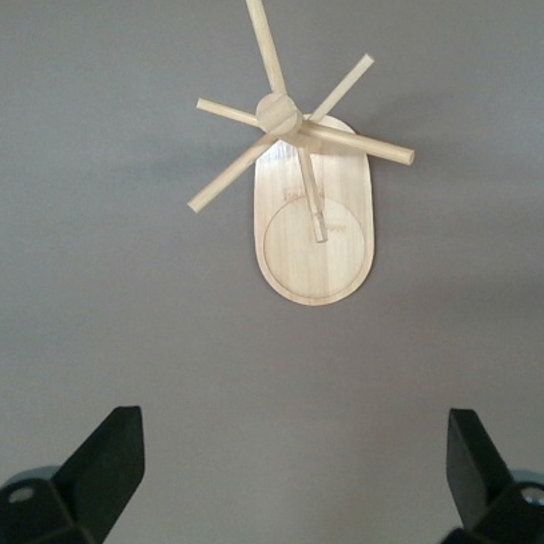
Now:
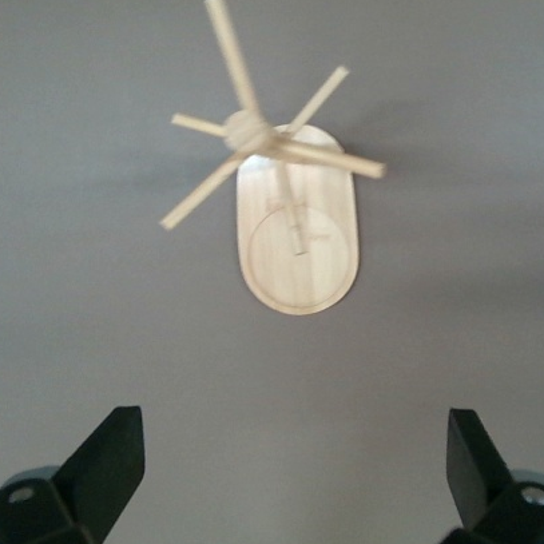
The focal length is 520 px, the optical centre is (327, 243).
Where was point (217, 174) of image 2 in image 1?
[244, 158]
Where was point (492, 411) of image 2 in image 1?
[502, 406]
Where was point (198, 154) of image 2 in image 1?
[216, 142]
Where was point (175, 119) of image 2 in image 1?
[199, 104]
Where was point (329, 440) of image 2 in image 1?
[339, 431]
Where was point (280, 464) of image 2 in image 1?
[289, 454]
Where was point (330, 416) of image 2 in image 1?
[341, 407]
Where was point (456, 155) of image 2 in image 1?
[474, 150]
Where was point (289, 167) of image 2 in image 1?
[310, 156]
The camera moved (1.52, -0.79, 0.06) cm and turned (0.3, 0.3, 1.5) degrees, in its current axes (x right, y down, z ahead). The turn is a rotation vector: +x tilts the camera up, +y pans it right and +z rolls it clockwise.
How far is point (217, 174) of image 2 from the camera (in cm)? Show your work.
Match in image 1: (244, 158)
Lens distortion: small
Corrected for the turn = (244, 158) rotated by (-0.3, -0.3, -1.5) degrees = (239, 163)
Parallax in x = 239 - 217 = 22 px
Pixels from centre = 239 - 327 = -88 px
Depth = (focal length · move right - pixels from centre · move ahead) / parallax = (520 · 1.52 - (-88) · 0.06) / 22 = (790.4 - (-5.28)) / 22 = 795.68 / 22 = 36.2 cm
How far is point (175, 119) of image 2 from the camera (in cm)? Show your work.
Match in image 1: (199, 104)
Lens distortion: small
Corrected for the turn = (199, 104) rotated by (-0.3, -0.3, -1.5) degrees = (193, 110)
Parallax in x = 193 - 175 = 18 px
Pixels from centre = 193 - 327 = -134 px
Depth = (focal length · move right - pixels from centre · move ahead) / parallax = (520 · 1.52 - (-134) · 0.06) / 18 = (790.4 - (-8.04)) / 18 = 798.44 / 18 = 44.4 cm
